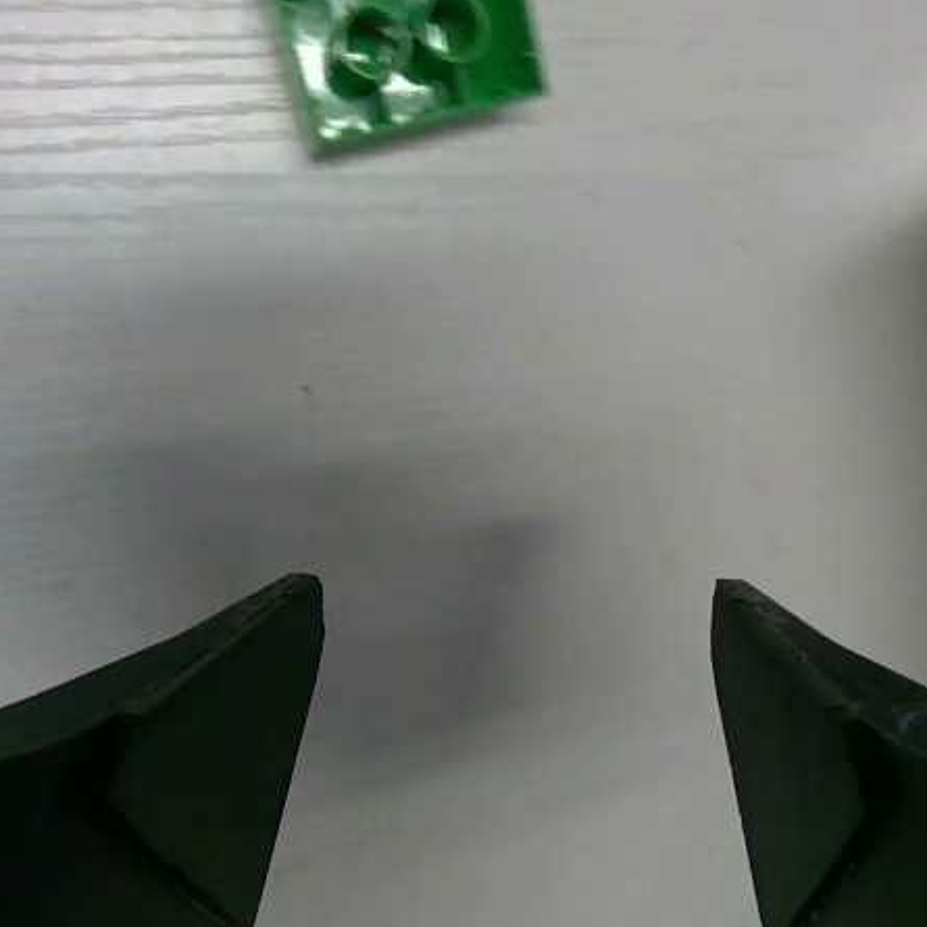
Query: Looking down the gripper's axis, how far ahead of the tips is the green lego near <388, 67>?
Result: About 0.081 meters
Query: How far apart sideways are the gripper tips and the green lego near <388, 67>, and in what direction?
Result: 0.025 meters to the left
